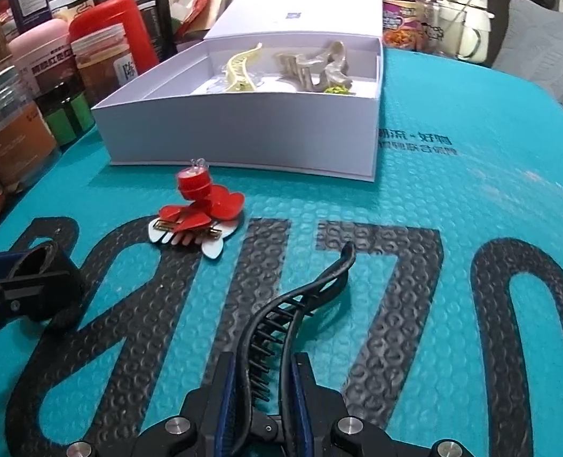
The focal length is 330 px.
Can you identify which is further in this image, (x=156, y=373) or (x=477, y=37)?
(x=477, y=37)

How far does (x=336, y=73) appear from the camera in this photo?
28.7cm

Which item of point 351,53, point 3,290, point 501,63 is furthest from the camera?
point 501,63

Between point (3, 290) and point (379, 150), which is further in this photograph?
point (379, 150)

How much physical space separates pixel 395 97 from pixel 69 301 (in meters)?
0.34

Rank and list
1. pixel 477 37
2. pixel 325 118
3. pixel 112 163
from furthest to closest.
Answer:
pixel 477 37, pixel 112 163, pixel 325 118

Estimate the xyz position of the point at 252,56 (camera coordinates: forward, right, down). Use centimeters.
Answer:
(35.0, -3.1, -20.5)

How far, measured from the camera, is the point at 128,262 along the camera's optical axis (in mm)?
176

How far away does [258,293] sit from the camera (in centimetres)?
15.3

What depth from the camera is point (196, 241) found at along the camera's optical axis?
0.587 feet

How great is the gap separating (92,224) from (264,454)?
0.19m

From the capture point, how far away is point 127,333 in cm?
14.2

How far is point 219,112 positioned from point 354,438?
0.20m

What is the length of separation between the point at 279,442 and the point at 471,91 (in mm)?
413

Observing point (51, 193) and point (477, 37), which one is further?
point (477, 37)

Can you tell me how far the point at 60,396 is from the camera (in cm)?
11.5

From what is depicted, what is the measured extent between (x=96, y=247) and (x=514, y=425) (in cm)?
24.9

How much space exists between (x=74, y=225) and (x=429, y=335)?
0.781ft

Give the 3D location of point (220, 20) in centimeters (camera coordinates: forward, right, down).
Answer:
(39.4, -8.0, -29.9)

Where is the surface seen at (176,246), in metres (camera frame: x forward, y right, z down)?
(0.182, -0.060, 0.009)

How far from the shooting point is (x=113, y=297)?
158 mm

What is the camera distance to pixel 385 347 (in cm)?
12.8

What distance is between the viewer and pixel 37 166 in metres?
0.28
